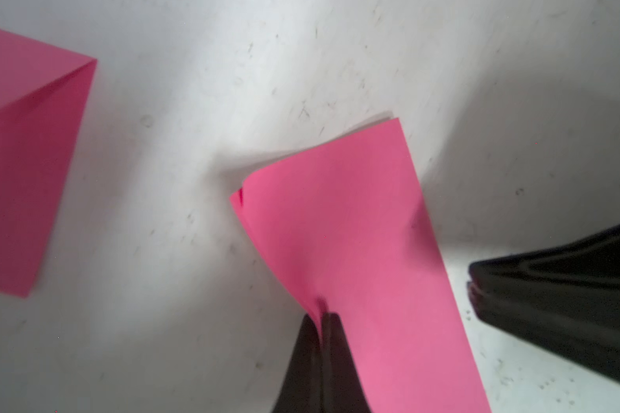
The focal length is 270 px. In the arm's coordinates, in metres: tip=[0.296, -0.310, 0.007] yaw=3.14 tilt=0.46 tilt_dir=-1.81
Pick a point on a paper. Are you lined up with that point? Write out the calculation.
Paper: pixel (21, 82)
Where the gripper would land: (325, 324)
Gap right in the image: about -0.089 m
Gap up in the image: about 0.077 m
Image right, in the arm's axes = (cos(yaw), sin(yaw)) = (cos(3.14), sin(3.14)) = (-1.000, 0.002)
Image up, in the arm's axes = (-sin(yaw), cos(yaw)) = (-0.002, -1.000)
Move = gap right * image right + gap up * image up = -0.089 * (-1.000, 0.002) + 0.077 * (-0.002, -1.000) = (0.089, -0.077) m
New position = tip + move = (0.296, -0.310) + (0.089, -0.077) = (0.385, -0.387) m
Distance to move = sqrt(0.089^2 + (-0.077)^2) = 0.118 m
Lined up (within 0.02 m)? 0.118 >= 0.02, so no
